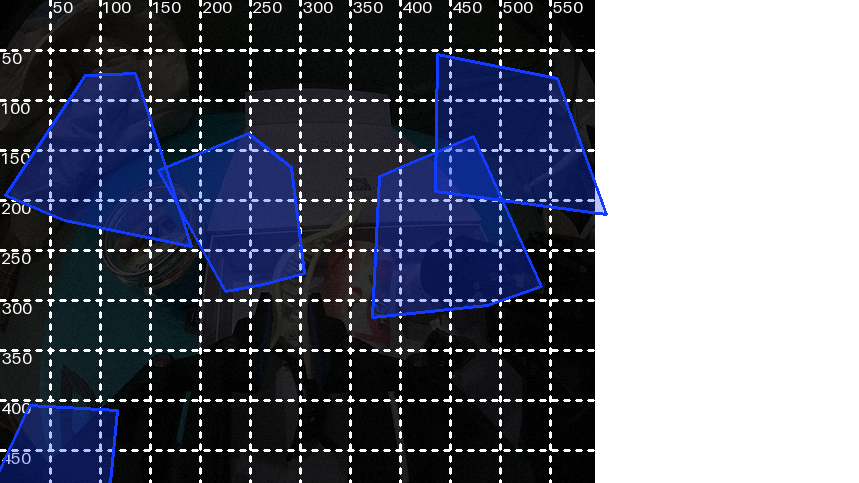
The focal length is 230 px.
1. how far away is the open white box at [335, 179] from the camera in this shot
About 7.1 inches.
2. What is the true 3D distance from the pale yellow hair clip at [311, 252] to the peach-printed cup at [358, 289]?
About 1.4 inches.
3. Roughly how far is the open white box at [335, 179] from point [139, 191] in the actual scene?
About 6.1 inches.
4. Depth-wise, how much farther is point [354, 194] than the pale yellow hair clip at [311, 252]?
About 1.6 inches.
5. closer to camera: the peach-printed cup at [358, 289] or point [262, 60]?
The peach-printed cup at [358, 289].
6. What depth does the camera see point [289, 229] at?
About 5.7 inches.
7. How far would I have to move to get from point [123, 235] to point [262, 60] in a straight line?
About 12.7 inches.
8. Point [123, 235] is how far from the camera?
About 5.2 inches.
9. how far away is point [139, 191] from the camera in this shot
About 5.6 inches.
